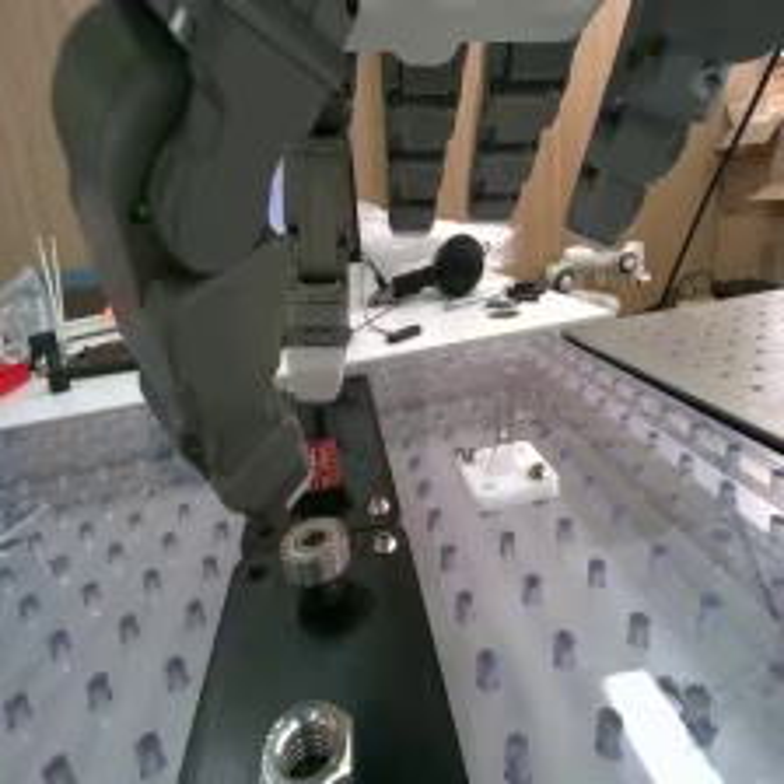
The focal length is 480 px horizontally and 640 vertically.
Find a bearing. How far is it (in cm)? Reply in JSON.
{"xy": [316, 551], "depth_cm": 15.7}
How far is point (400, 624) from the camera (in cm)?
15.0
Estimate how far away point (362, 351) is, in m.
0.76
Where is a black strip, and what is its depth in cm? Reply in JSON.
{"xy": [358, 673], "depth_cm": 13.6}
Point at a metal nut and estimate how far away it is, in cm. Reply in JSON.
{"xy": [309, 743], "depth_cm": 10.3}
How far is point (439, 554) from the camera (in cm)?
19.0
